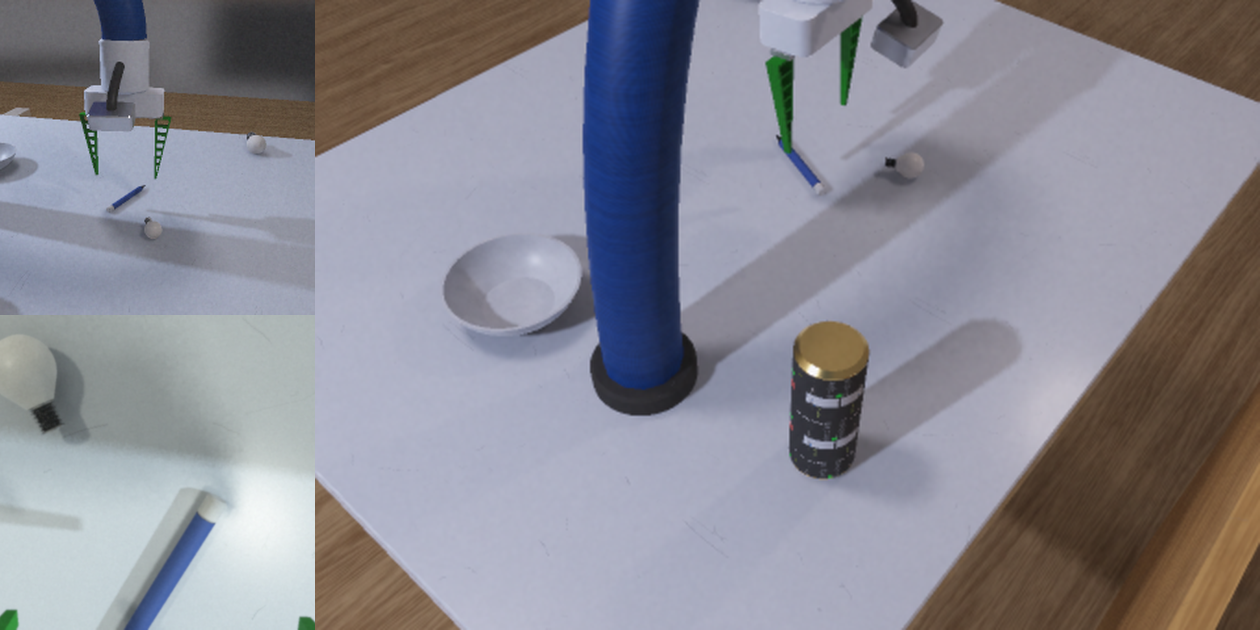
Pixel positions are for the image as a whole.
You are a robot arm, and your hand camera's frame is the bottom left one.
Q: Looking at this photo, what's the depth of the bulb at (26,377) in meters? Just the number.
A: 0.152
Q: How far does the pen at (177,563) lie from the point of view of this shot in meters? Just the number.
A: 0.187
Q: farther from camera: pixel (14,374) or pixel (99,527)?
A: pixel (99,527)
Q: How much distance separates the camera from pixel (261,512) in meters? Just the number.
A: 0.191
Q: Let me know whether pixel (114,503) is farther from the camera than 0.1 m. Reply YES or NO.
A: YES.
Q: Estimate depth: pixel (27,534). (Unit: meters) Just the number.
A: 0.195
